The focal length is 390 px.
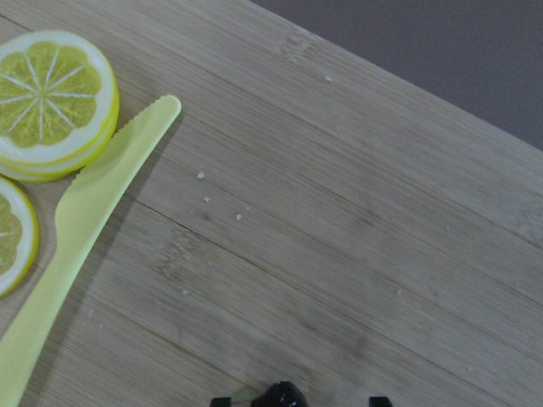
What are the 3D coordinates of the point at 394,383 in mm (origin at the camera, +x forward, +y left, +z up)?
(174, -54, -79)

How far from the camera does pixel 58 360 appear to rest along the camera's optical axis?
0.562 feet

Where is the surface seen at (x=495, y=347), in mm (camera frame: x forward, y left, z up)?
(178, -101, -64)

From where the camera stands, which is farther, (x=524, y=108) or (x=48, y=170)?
(x=524, y=108)

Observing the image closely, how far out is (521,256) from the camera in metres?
0.183

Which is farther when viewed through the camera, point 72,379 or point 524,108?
point 524,108

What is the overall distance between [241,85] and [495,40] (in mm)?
131

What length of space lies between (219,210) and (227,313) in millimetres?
46

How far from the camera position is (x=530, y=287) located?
182 millimetres

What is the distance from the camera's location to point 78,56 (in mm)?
172

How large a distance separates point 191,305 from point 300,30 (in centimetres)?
14.2

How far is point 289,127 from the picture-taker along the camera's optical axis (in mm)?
189

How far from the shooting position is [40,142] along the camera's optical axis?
6.56 inches

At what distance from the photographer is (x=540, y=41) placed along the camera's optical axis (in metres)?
0.200

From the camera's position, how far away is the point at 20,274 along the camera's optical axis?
0.172m

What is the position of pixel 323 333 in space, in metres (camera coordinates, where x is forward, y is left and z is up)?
(0.176, -0.023, -0.057)

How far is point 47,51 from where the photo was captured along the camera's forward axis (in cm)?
17.2

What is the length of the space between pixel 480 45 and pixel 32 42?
0.212m

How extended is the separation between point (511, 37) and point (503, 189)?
0.261 feet

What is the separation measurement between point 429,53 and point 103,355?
20.9 cm
